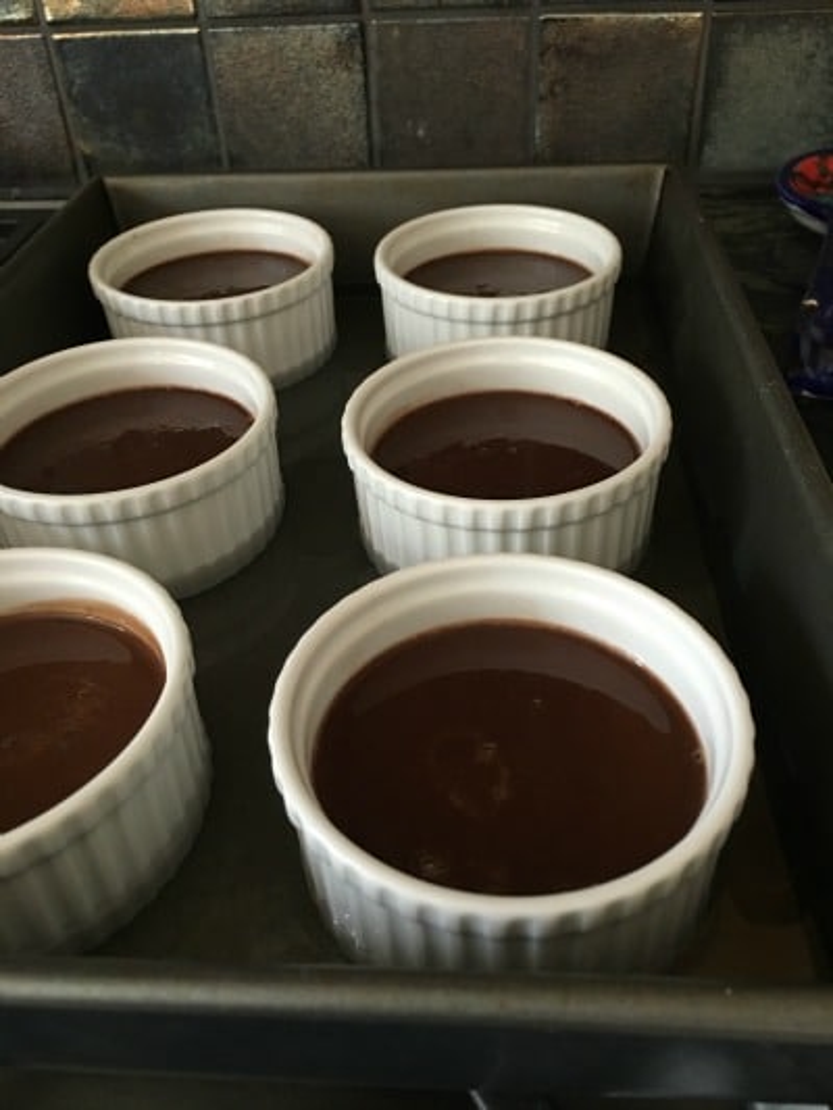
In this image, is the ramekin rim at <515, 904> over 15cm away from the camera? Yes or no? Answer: Yes
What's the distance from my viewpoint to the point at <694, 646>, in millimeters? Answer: ~358mm
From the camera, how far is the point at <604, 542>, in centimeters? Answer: ~41.4cm
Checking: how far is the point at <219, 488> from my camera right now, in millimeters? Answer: ~426mm
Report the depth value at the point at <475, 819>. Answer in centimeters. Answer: ~34.1cm
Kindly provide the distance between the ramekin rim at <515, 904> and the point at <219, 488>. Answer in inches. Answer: ~6.1in
